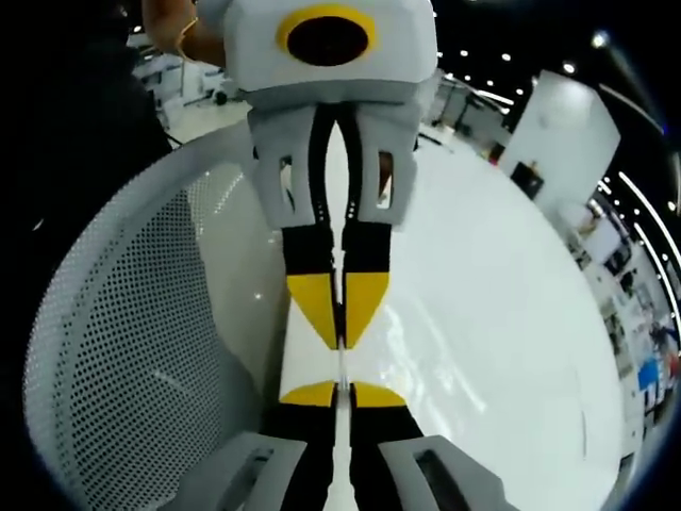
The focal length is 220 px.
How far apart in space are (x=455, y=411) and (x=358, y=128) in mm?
263

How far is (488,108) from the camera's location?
318.0cm

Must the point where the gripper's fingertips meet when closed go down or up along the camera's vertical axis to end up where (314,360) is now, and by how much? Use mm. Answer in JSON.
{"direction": "down", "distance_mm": 28}

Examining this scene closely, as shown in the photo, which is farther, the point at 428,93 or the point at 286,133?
the point at 428,93

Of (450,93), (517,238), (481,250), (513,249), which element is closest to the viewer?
(481,250)

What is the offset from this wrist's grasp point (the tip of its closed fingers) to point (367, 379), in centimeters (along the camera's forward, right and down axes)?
(6.7, 1.3, 4.7)

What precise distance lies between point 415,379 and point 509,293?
27.1cm

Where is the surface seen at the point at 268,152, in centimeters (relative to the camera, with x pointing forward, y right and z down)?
(9.1, -3.5, -5.5)

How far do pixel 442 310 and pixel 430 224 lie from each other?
0.614 feet

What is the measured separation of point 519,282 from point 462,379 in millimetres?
291

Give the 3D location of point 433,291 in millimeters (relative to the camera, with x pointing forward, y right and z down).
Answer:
(285, 123, 28)

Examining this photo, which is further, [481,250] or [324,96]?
[481,250]

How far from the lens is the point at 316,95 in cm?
7.3

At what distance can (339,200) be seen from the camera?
364 millimetres

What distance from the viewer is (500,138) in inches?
124.33

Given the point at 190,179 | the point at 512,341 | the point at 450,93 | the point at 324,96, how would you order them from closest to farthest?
the point at 324,96
the point at 190,179
the point at 512,341
the point at 450,93

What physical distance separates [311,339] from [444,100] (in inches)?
240.07

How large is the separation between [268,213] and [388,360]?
181mm

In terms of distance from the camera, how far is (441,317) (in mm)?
260

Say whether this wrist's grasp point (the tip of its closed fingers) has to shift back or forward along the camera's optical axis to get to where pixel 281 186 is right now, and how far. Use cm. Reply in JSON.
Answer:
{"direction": "back", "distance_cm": 3.0}

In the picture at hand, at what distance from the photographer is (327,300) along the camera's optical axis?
11.1 centimetres

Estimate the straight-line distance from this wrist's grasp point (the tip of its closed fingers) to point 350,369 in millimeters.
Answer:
79

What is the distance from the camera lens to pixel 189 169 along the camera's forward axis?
0.146 meters

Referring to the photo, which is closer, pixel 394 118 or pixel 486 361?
pixel 394 118

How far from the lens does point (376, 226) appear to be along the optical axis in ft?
0.334

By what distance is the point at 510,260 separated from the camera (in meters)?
0.400

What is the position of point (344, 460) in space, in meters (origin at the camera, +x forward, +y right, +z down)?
(0.141, 0.002, 0.161)
